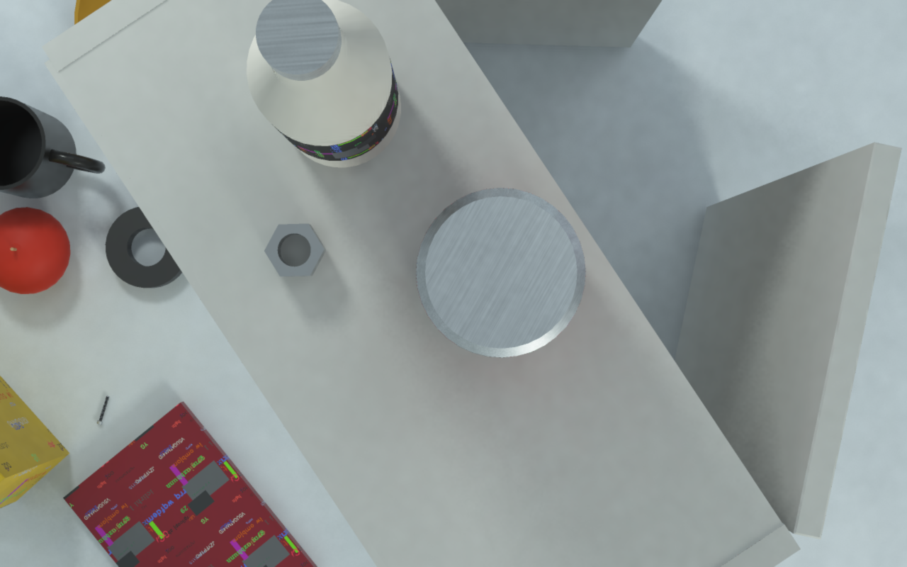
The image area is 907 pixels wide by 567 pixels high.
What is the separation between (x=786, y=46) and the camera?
55.39 inches

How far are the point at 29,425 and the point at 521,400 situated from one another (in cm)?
65.1

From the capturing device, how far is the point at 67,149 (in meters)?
1.376

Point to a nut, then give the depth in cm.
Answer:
[279, 239], 82.3 cm

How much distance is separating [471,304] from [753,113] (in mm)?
738

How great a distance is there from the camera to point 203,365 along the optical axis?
4.609 feet

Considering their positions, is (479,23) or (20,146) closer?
(479,23)

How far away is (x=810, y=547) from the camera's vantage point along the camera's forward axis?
4.599 ft

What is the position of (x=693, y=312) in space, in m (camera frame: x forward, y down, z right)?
(1.350, 0.024, 0.193)

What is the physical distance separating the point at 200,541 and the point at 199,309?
19.3 centimetres

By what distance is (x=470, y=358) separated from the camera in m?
0.836

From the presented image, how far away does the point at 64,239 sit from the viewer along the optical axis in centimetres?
136.5

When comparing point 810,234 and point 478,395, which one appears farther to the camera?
point 810,234

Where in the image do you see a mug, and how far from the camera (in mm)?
(27,152), 1403 mm

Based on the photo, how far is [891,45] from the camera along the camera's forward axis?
4.615ft

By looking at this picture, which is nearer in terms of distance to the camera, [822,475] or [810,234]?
[822,475]

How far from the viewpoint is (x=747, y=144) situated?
140.6 centimetres

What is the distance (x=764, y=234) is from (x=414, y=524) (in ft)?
1.232

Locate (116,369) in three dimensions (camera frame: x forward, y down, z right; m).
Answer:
(1.405, 0.072, -0.282)
